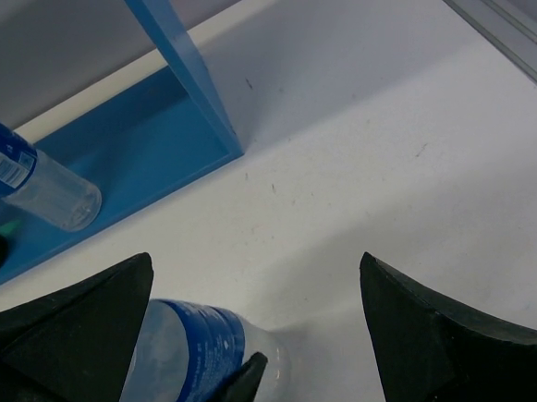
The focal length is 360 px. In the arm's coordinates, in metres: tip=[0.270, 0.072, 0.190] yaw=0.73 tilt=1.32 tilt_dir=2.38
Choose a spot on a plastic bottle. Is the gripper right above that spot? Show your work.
Plastic bottle: pixel (6, 168)
Where the gripper would land: (334, 328)
Gap right in the picture ≈ -0.265 m
Gap up in the picture ≈ 0.134 m
Picture right, in the arm's axes = (cos(yaw), sin(yaw)) = (cos(0.73), sin(0.73)) = (0.745, 0.667)
Picture up, in the arm's axes = (-sin(yaw), cos(yaw)) = (-0.667, 0.745)
Move = gap right × picture right + gap up × picture up = -0.265 × (0.745, 0.667) + 0.134 × (-0.667, 0.745) = (-0.287, -0.077) m
Target = tip + move = (0.270, 0.072) + (-0.287, -0.077) = (-0.017, -0.005) m
Length of the move = √((-0.287)² + (-0.077)²) = 0.297 m
Lined up (within 0.02 m)? 0.297 ≥ 0.02, so no
